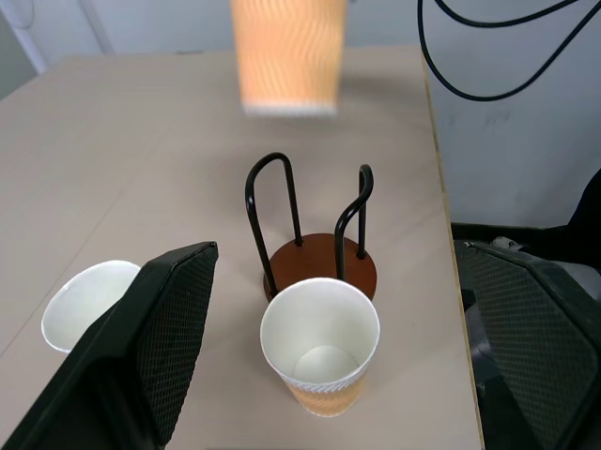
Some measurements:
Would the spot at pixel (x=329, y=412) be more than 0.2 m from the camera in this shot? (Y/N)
Y

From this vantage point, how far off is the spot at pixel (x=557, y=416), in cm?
The camera is 7 cm from the spot at pixel (x=557, y=416).

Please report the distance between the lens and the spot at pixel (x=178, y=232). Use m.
0.41 m from the camera.

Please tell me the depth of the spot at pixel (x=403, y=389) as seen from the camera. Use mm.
I'd estimate 278 mm.

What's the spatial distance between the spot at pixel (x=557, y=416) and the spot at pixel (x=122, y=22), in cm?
Straight line: 113 cm.

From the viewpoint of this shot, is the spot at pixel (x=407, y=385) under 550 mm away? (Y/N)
Y

